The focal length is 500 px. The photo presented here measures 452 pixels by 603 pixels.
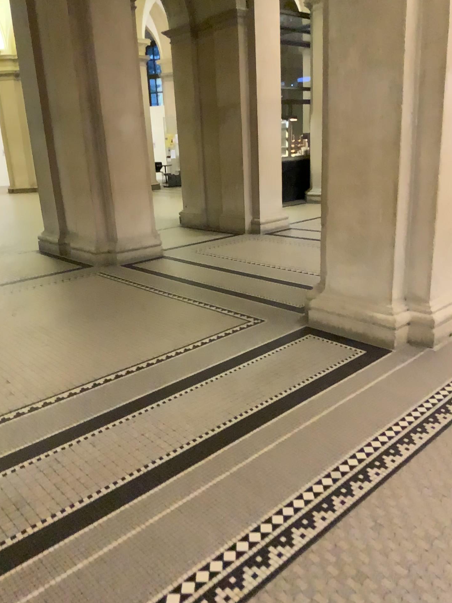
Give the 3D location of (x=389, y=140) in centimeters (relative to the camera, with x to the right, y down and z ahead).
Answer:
(103, -102, 316)

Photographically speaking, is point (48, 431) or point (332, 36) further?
point (332, 36)

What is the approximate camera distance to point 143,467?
226 cm

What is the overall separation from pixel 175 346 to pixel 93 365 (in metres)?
0.59

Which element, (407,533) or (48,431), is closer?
(407,533)

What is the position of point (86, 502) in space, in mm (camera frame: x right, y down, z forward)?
(-571, 819, 2053)

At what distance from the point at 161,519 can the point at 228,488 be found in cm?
31

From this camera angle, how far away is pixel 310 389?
114 inches

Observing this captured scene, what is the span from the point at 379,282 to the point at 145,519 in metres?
2.27

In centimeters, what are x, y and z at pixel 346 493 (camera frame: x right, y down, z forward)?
(49, 78, 205)

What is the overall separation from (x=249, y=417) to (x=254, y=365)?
0.68m

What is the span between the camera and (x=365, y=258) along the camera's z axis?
3.50 metres

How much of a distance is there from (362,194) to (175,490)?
7.53 ft

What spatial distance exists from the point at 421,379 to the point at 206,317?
180 cm

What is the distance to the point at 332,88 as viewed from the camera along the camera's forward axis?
3338 mm

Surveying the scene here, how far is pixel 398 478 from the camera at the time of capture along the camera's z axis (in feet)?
6.97

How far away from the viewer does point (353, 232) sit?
3.53 meters

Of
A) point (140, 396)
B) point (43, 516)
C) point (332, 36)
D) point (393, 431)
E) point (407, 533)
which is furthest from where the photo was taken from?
point (332, 36)

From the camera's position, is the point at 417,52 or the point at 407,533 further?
the point at 417,52

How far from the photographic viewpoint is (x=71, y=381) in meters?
3.15

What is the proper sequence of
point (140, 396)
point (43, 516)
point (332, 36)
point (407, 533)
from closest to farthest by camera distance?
point (407, 533), point (43, 516), point (140, 396), point (332, 36)

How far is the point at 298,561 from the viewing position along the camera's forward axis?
1.72m

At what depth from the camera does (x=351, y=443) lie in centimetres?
236
